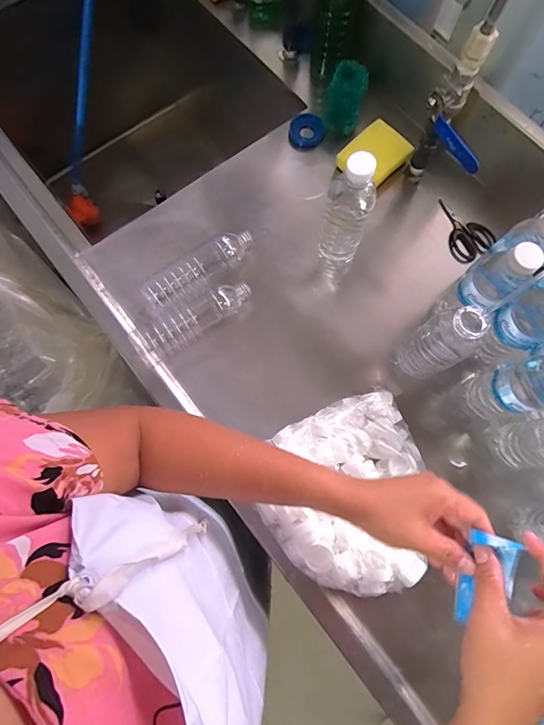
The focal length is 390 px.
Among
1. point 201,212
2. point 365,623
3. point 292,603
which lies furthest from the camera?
point 292,603

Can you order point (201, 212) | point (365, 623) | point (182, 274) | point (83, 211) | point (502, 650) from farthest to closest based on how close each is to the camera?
point (83, 211), point (201, 212), point (182, 274), point (365, 623), point (502, 650)

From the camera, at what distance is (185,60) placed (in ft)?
3.34

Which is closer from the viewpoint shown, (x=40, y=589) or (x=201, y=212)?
(x=40, y=589)

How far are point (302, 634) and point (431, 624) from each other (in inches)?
37.47

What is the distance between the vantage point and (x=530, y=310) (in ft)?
1.41

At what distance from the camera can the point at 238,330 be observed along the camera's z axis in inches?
22.28

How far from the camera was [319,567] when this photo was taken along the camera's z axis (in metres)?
0.42

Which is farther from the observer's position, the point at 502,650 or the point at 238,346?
the point at 238,346

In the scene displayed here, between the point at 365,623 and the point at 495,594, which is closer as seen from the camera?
the point at 495,594

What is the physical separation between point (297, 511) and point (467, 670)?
0.20m

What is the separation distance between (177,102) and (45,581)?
1.24m

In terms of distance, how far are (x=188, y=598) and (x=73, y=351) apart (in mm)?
538

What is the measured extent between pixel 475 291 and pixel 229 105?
1022mm

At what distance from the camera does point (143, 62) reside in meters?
0.95

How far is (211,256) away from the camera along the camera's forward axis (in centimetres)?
56.2

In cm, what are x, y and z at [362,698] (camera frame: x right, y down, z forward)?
(24.9, 92.6, 106.7)

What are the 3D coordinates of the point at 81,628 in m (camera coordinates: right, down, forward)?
(-0.098, 0.137, 0.199)

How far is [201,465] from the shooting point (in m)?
0.36

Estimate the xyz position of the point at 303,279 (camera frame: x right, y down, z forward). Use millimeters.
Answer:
(46, -124, 576)

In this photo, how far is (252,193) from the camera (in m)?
0.61

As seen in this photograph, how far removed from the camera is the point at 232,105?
1134mm

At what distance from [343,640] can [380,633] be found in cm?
4.6
